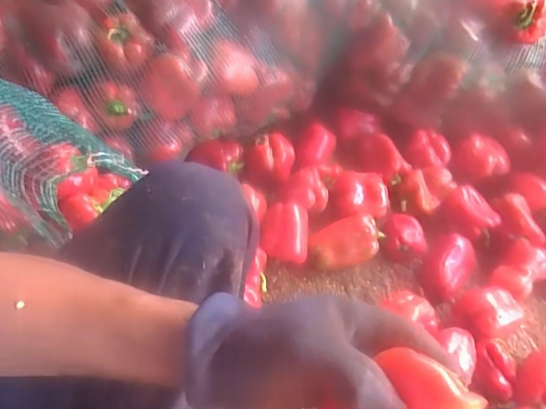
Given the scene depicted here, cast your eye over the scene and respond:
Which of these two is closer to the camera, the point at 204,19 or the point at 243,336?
the point at 243,336

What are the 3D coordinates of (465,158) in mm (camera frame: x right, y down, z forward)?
(369, -89, 882)

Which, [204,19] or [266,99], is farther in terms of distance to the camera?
[266,99]

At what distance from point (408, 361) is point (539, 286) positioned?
0.638 meters

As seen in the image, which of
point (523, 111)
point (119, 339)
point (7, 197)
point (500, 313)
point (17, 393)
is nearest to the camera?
point (119, 339)

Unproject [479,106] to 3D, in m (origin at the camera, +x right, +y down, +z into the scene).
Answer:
(0.411, -0.195, 0.918)

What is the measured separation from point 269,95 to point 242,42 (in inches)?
4.85

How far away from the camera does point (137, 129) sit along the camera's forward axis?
0.799 m

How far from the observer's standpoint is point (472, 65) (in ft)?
2.889

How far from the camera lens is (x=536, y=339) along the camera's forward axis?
0.734 m

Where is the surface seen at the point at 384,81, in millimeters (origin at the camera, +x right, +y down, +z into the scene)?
(231, -256, 958)

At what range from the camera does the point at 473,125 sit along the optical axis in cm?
93.8

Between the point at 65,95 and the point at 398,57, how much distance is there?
0.621 metres

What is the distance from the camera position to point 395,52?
907 millimetres

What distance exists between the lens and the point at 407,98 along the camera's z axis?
3.105ft

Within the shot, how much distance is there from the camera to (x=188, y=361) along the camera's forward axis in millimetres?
292

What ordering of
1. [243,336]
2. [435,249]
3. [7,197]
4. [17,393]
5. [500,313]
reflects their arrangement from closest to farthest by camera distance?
[243,336] → [17,393] → [7,197] → [500,313] → [435,249]

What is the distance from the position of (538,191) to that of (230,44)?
612 mm

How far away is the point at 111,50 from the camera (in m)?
0.770

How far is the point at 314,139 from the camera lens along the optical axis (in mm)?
945

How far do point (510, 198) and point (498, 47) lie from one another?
28.7 cm

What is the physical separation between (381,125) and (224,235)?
0.728 m

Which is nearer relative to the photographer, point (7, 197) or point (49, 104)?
point (7, 197)
